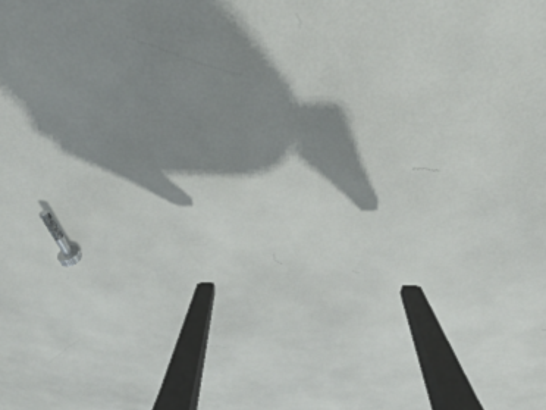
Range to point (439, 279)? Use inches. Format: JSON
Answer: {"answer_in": 6.8}
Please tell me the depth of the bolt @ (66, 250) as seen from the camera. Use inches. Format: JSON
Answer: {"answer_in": 6.3}
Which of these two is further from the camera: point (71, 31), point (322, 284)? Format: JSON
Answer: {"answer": "point (322, 284)"}
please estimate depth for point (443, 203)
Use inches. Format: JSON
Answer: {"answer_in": 5.7}
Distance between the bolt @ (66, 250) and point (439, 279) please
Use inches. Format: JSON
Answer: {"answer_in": 6.7}
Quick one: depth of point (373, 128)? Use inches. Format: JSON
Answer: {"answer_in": 4.9}
